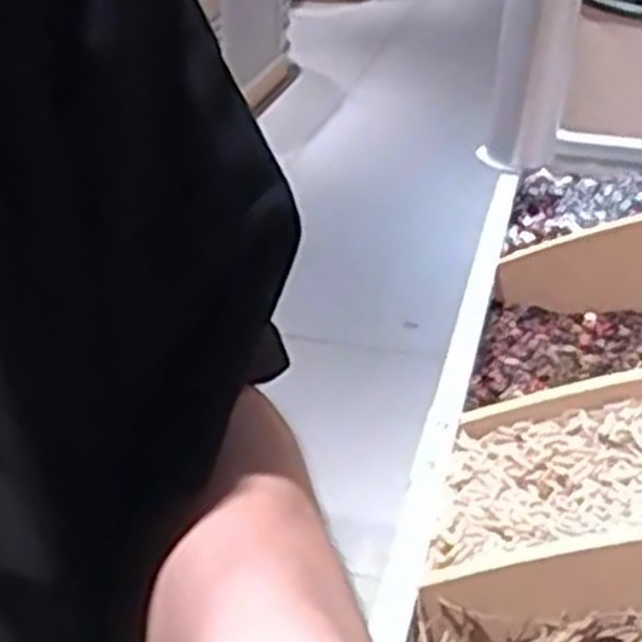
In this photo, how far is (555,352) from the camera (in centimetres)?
109.3

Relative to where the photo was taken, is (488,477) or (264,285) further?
(488,477)

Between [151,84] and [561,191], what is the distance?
122.0 centimetres

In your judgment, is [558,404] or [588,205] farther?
[588,205]

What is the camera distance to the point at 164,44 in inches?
10.73

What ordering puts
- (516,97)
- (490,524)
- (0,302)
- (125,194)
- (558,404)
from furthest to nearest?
(516,97) → (558,404) → (490,524) → (125,194) → (0,302)

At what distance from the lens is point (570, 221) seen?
4.322ft

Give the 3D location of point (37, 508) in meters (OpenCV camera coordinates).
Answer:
(-0.065, 0.043, 0.235)

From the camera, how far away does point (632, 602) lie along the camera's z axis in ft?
2.190

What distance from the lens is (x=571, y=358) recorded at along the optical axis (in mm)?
1084

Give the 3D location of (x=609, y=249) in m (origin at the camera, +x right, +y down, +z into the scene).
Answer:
(0.365, -0.090, 1.268)

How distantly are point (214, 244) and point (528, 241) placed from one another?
1.051 meters

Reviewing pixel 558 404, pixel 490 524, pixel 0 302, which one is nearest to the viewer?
pixel 0 302

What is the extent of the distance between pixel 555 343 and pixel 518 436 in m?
0.286

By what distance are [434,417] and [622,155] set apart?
77.9cm

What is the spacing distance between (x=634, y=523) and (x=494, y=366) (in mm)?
361

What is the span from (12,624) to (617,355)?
3.048 feet

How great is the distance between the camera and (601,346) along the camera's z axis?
3.531 ft

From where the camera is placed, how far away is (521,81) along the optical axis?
4.230ft

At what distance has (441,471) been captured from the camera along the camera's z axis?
2.678 ft

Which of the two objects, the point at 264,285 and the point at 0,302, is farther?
the point at 264,285

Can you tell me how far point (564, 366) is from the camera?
1.085 m

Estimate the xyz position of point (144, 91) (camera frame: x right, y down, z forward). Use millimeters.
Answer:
(-45, -58, 264)
